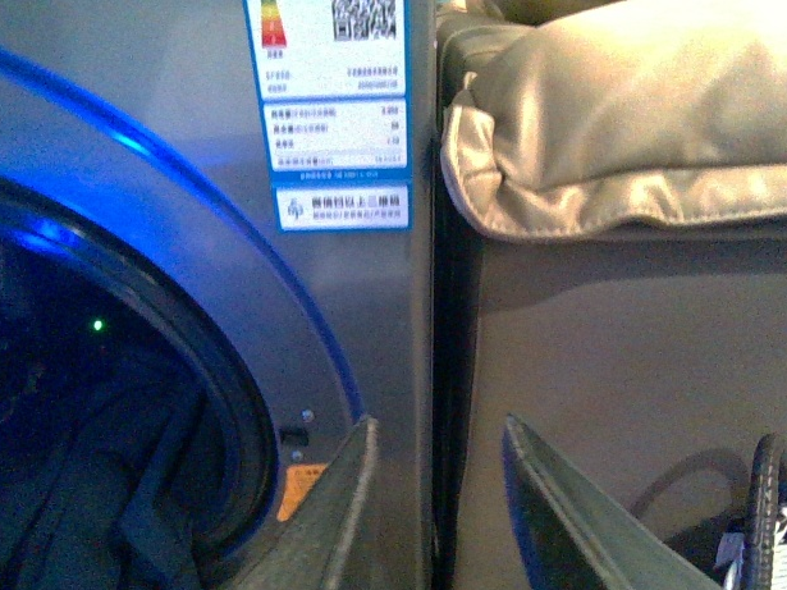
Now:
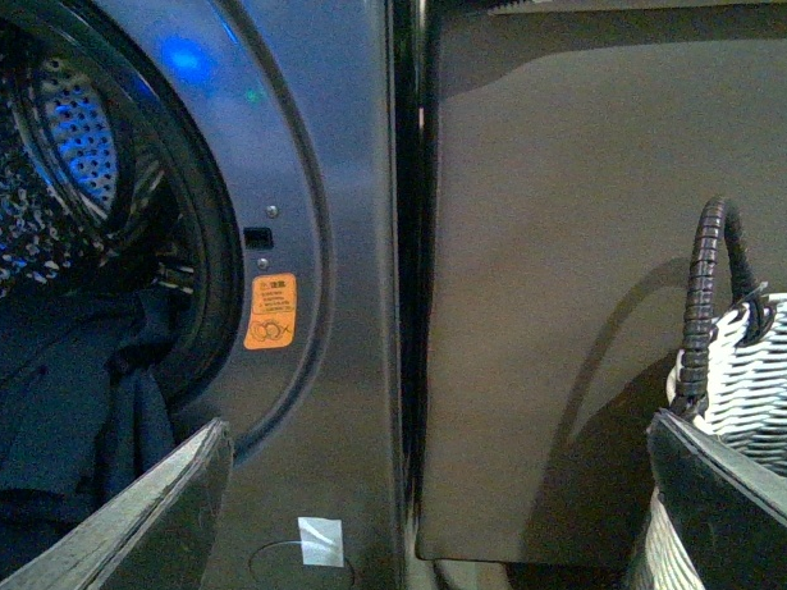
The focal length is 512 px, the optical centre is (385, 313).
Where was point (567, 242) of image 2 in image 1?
[604, 431]
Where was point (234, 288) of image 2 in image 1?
[267, 474]
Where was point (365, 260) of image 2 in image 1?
[401, 456]
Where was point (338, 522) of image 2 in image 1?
out of view
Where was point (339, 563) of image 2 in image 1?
out of view
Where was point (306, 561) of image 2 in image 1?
out of view
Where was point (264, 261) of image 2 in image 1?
[299, 454]
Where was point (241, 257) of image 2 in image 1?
[275, 452]
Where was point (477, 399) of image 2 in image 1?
[509, 553]
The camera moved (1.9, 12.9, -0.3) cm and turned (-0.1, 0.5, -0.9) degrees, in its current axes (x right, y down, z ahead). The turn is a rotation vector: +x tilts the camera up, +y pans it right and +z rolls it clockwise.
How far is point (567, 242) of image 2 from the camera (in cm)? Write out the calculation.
In image 1: (604, 431)
Lens distortion: small
With the camera's turn undone = (604, 431) rotated by (0.1, -0.5, 0.9) degrees = (597, 433)
Shift in y = 433 - 242 = 191 px
Pixels from centre = 433 - 313 = 120 px
Depth = (focal length * move down - pixels from centre * move ahead) / shift = (512 * 12.9 - 120 * (-0.3)) / 191 = (6604.8 - (-36)) / 191 = 6640.8 / 191 = 34.8 cm
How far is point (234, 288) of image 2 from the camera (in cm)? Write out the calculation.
In image 1: (267, 474)
Lens distortion: small
With the camera's turn undone = (267, 474) rotated by (0.1, -0.5, 0.9) degrees = (260, 471)
Shift in y = 471 - 288 = 183 px
Pixels from centre = 471 - 313 = 158 px
Depth = (focal length * move down - pixels from centre * move ahead) / shift = (512 * 12.9 - 158 * (-0.3)) / 183 = (6604.8 - (-47.4)) / 183 = 6652.2 / 183 = 36.4 cm
